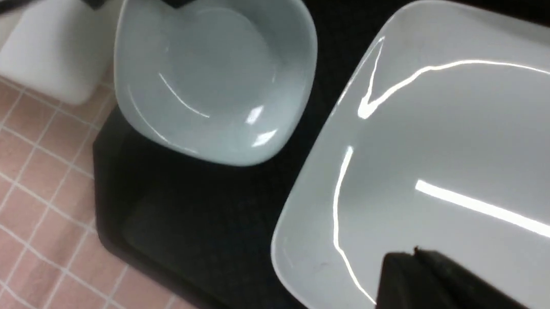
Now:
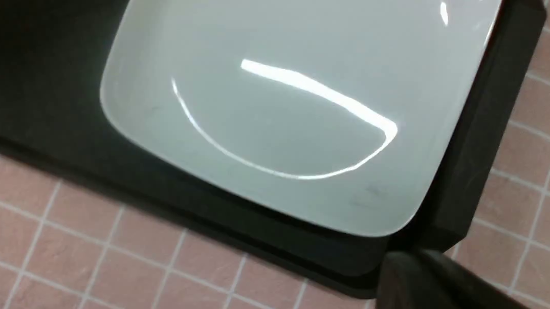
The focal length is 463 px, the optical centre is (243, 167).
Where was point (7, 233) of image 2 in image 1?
out of view
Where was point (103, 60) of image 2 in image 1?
[276, 211]
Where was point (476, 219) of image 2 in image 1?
out of view
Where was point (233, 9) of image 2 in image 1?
[412, 166]
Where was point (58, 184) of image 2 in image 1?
out of view
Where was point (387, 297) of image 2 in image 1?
on the gripper
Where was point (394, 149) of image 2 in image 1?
out of view
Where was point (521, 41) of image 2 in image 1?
out of view
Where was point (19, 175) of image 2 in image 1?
out of view
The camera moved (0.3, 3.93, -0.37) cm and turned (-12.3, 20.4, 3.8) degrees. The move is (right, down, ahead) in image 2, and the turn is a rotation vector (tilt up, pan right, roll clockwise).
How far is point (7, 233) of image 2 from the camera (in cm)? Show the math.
Same point in image 1: out of view, so can't triangulate
Estimated depth ≈ 33.8 cm
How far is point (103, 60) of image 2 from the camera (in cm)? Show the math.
Same point in image 1: (276, 211)
Lens distortion: small
Without the rotation = (276, 211) rotated by (12.3, -20.4, -3.8) degrees = (106, 113)
Parallax in y = 113 - 60 = 53 px
Pixels from centre = 113 - 167 = -54 px
Depth = (focal length · move down - pixels from centre · move ahead) / parallax = (463 · 3.93 - (-54) · (-0.37)) / 53 = (1819.59 - 19.98) / 53 = 1799.61 / 53 = 34.0 cm
